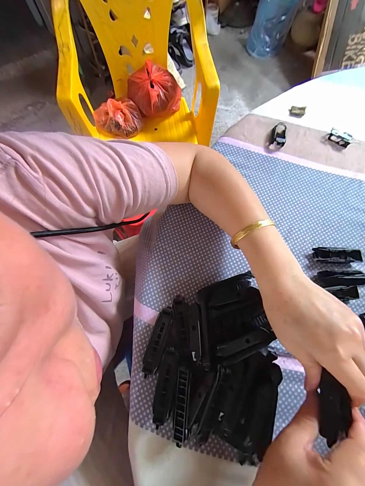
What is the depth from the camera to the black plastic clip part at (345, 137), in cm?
35.6
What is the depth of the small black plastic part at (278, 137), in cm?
35.8
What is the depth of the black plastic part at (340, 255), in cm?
29.6
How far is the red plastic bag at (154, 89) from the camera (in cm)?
86.6
